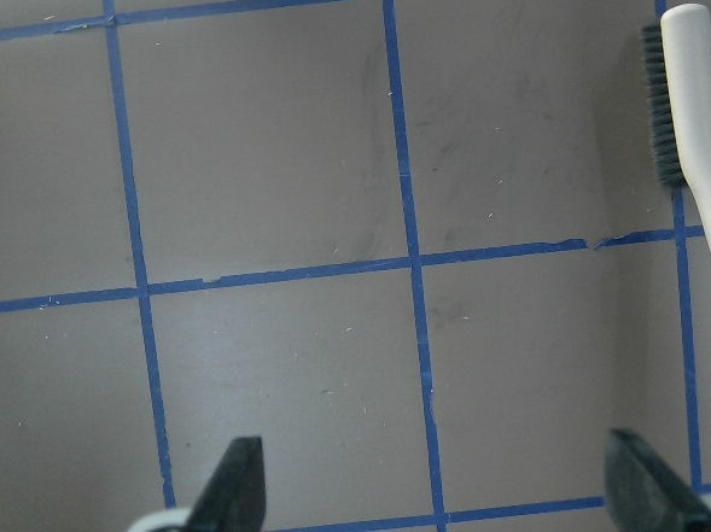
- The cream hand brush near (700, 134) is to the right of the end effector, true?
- yes
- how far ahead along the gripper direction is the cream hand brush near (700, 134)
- about 0.292 meters
